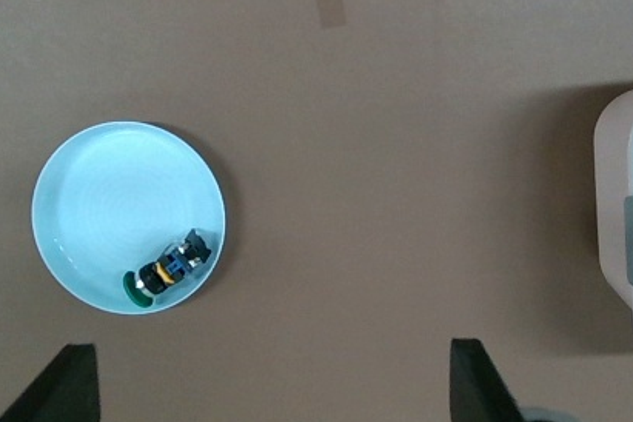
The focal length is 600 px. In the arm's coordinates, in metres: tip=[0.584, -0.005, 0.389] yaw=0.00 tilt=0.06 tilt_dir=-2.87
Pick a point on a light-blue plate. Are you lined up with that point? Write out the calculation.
Light-blue plate: pixel (123, 190)
Spot straight below the gripper: (330, 150)
Offset right in the picture ≈ -0.198 m
Offset up in the picture ≈ -0.036 m
Picture right, in the arm's axes = (cos(yaw), sin(yaw)) = (cos(0.00), sin(0.00)) = (1.000, 0.000)
Picture up, in the arm's axes = (-sin(yaw), cos(yaw)) = (0.000, 1.000)
Move = offset right · picture right + offset up · picture up = -0.198 · (1.000, 0.000) + (-0.036) · (0.000, 1.000) = (-0.198, -0.036) m
Target = tip + move = (0.584, -0.005) + (-0.198, -0.036) = (0.386, -0.041) m
Distance to move = √((-0.198)² + (-0.036)²) = 0.201 m
Lined up (within 0.02 m)? 0.201 ≥ 0.02, so no
